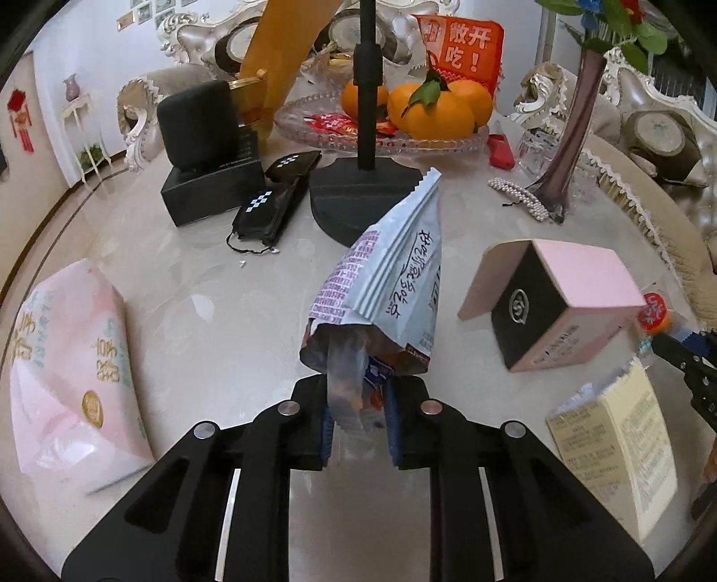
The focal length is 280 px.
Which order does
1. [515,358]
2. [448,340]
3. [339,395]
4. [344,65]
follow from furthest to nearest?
[344,65] → [448,340] → [515,358] → [339,395]

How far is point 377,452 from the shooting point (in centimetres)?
11.4

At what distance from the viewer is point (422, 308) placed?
0.088 meters

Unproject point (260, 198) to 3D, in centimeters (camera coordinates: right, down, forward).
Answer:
(-8.4, -7.9, 21.8)

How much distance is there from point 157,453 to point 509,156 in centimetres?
46.8

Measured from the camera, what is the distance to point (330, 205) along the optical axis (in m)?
0.200

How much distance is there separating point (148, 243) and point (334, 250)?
0.187 meters

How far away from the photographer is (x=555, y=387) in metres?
0.128

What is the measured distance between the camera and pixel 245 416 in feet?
0.404

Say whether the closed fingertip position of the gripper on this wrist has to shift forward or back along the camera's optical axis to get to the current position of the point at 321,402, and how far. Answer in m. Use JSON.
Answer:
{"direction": "back", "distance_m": 0.048}

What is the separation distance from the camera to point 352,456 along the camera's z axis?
112 millimetres

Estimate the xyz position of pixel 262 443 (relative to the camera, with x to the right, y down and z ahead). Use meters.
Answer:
(-0.025, 0.040, 0.061)

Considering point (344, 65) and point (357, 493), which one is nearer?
point (357, 493)

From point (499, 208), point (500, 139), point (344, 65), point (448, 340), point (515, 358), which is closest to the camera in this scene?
point (515, 358)

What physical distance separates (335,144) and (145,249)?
216 mm

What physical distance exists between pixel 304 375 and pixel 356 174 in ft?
0.564

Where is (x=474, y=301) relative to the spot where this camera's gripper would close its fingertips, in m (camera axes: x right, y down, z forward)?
(0.066, -0.029, 0.016)

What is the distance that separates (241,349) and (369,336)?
101mm

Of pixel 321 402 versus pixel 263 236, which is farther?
pixel 263 236

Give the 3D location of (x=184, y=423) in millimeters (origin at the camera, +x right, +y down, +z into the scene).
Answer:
(-95, 73, 116)

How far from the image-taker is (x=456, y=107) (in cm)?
21.3

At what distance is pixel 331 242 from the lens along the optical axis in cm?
20.3

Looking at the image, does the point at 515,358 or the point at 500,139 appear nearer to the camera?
the point at 515,358

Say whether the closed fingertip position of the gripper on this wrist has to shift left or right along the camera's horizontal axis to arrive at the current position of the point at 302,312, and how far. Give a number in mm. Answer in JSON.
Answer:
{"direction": "left", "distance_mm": 33}

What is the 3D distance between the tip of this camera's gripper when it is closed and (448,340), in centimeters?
5.8

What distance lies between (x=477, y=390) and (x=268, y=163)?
0.296 meters

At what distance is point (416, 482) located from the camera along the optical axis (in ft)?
0.339
